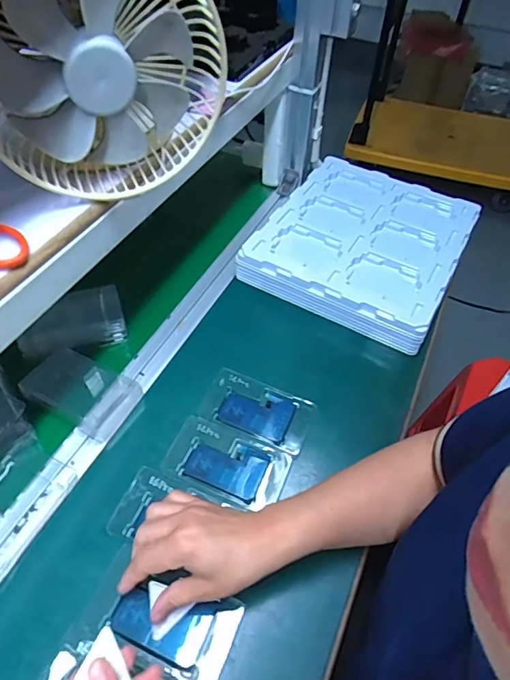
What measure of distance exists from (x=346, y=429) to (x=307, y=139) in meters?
0.519

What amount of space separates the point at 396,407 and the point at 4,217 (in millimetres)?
467

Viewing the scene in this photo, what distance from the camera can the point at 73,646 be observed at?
39.2cm

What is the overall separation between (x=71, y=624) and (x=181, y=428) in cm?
20.7

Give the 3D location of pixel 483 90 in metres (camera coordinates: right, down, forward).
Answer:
(1.053, -1.153, 2.133)

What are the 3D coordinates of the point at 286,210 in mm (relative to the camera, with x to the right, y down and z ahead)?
(49, -206, 732)

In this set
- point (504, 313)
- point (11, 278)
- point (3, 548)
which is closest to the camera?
point (11, 278)

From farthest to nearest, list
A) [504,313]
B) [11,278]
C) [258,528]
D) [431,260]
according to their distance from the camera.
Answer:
1. [504,313]
2. [431,260]
3. [258,528]
4. [11,278]

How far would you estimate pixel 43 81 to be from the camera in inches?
13.66

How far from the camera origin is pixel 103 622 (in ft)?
1.320

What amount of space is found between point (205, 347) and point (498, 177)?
5.853 feet

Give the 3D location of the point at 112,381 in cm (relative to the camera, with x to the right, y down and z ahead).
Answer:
(-17.5, 5.1, 56.9)

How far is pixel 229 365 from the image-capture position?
585mm

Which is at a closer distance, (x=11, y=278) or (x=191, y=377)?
(x=11, y=278)

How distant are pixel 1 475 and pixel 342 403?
0.382m

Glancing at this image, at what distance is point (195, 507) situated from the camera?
41.0 centimetres

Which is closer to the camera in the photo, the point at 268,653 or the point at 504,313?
the point at 268,653

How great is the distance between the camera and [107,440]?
51.9 cm

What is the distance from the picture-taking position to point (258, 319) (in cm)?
66.0

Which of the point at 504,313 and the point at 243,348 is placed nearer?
the point at 243,348

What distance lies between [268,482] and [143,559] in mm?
156

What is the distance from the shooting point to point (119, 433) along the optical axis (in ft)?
1.725

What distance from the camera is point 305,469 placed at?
0.509 m
